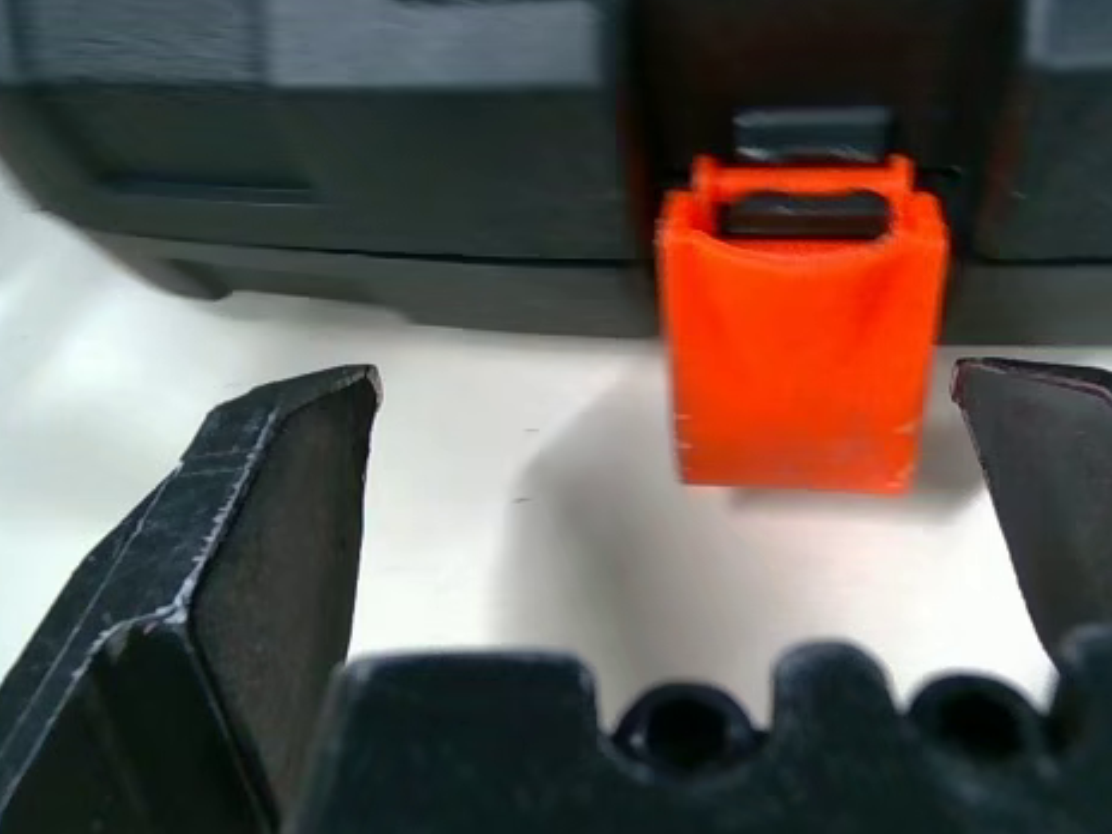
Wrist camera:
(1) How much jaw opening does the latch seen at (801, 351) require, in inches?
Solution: approx. 1.2 inches
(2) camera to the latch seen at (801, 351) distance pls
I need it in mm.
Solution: approx. 101 millimeters
